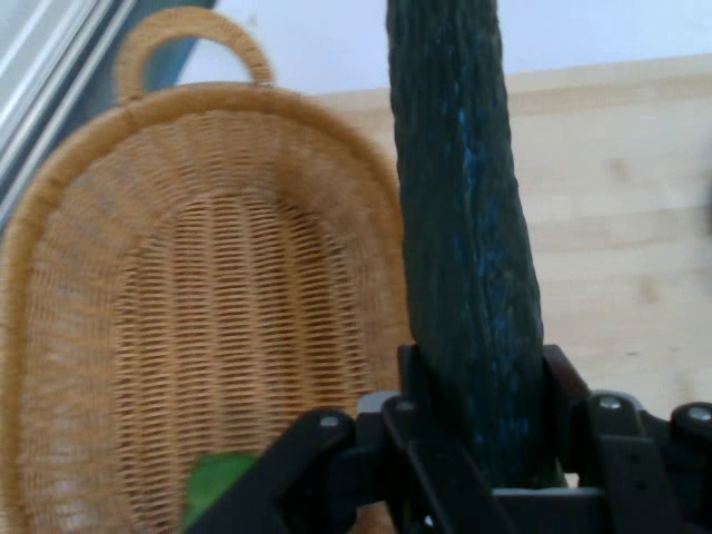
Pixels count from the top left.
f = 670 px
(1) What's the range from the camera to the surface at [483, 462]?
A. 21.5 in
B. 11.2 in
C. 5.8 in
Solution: C
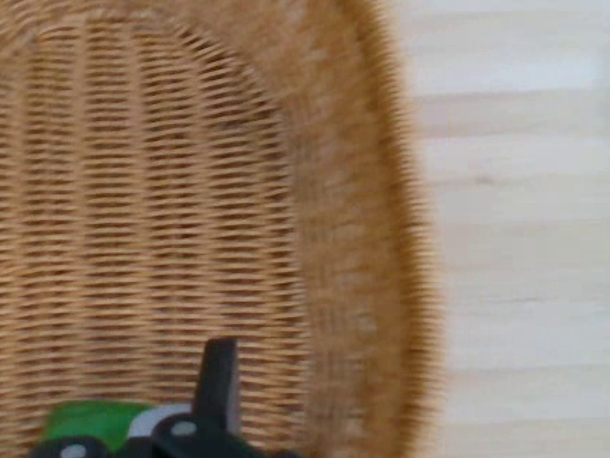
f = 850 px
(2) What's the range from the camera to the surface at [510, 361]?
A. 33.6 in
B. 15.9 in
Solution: B
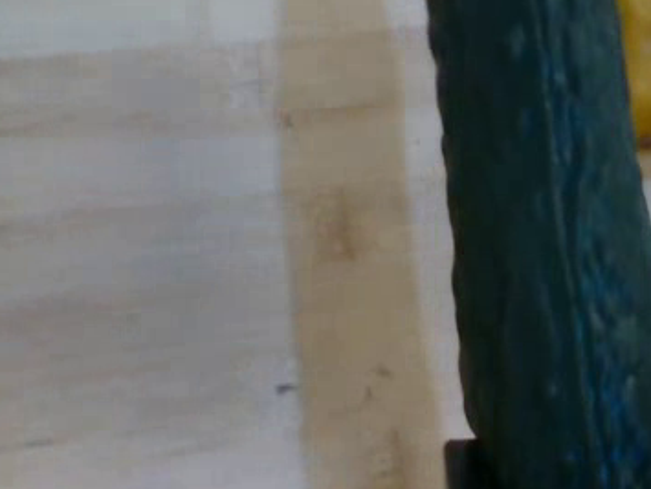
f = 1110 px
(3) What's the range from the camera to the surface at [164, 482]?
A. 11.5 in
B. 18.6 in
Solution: A
